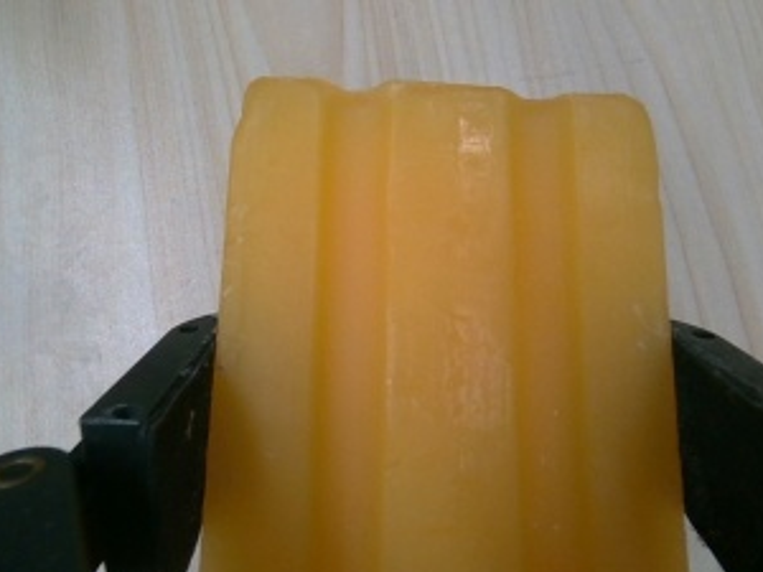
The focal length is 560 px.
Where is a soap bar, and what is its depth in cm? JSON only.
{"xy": [446, 469], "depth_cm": 7.3}
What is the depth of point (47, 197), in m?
0.176
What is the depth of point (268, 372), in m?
0.077
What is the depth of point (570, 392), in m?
0.076
